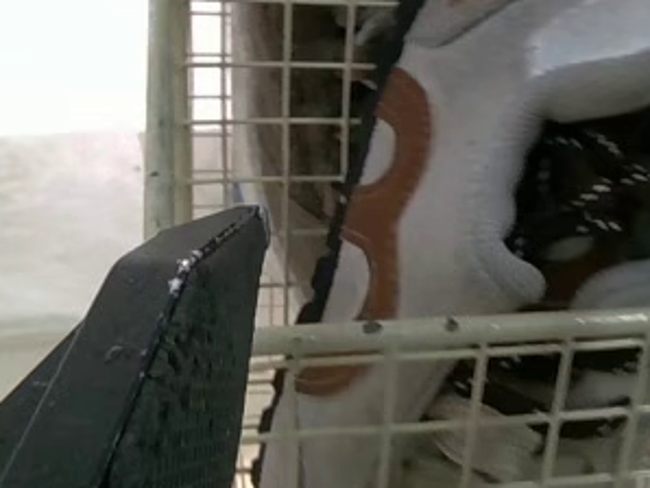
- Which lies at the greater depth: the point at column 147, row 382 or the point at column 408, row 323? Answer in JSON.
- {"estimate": "point at column 408, row 323"}
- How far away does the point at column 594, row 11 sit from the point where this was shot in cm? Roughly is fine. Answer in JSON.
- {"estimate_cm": 13}
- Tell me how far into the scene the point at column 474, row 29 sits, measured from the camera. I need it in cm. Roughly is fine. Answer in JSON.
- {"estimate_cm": 14}
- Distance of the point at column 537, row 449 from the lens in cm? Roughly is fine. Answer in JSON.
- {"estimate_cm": 15}
